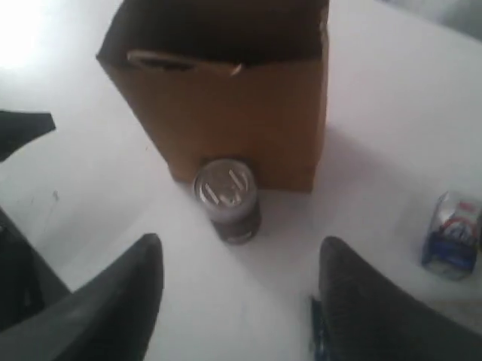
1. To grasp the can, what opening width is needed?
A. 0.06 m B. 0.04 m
A. 0.06 m
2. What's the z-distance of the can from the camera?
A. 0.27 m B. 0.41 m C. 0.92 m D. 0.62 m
B. 0.41 m
